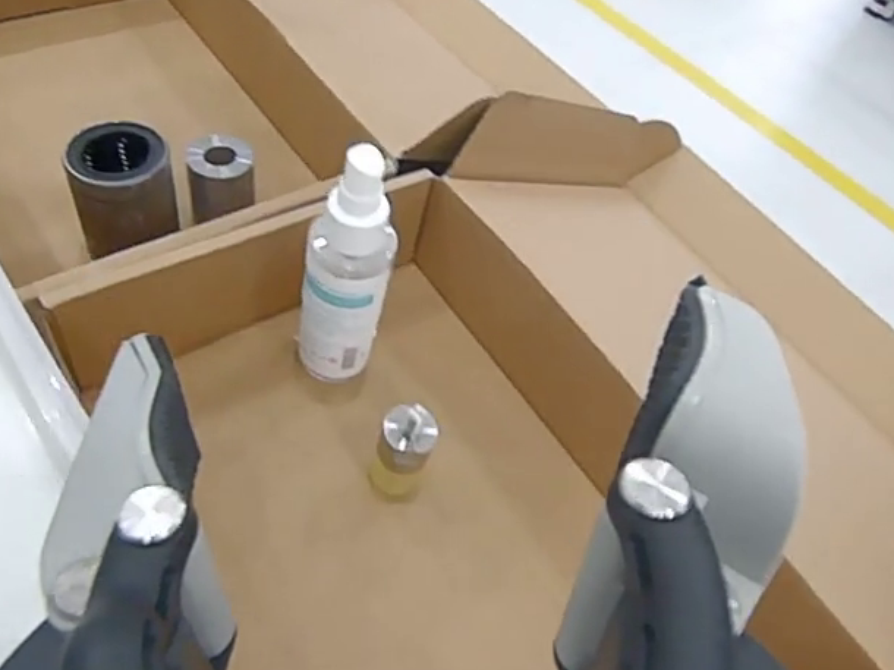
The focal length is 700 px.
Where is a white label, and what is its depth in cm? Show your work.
Position in the image: (340, 311)
Edge pixels: (301, 321), (374, 330)
Span in pixels = √((374 - 301)² + (330 - 321)²) = 74 px
Real span ≈ 3.6 cm
Depth = focal length × real span / span in pixels = 700 × 3.6 / 74 = 34.1 cm
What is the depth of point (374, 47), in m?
0.519
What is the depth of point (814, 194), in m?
1.718
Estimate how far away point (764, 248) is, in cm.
50.9
